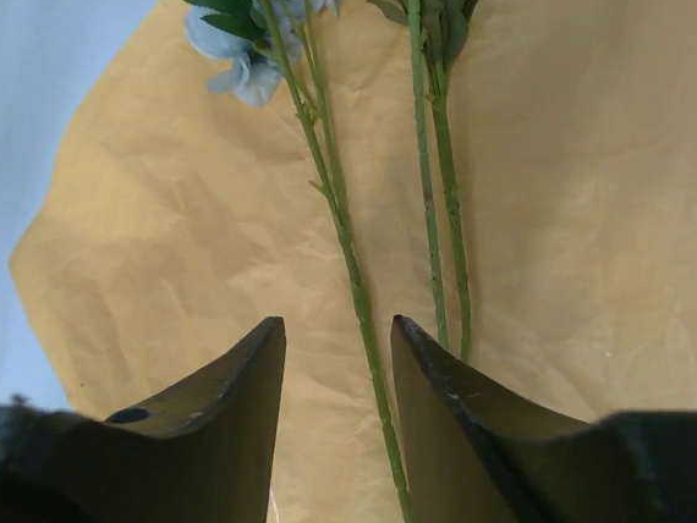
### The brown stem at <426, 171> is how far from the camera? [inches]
about 9.7 inches

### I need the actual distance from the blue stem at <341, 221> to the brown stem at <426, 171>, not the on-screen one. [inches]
about 2.1 inches

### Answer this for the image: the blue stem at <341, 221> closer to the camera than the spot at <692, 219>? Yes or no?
no

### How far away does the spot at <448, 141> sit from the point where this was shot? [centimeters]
about 23.5 centimeters

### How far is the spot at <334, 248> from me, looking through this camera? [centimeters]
about 26.7 centimeters

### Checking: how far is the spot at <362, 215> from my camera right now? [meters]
about 0.261 meters

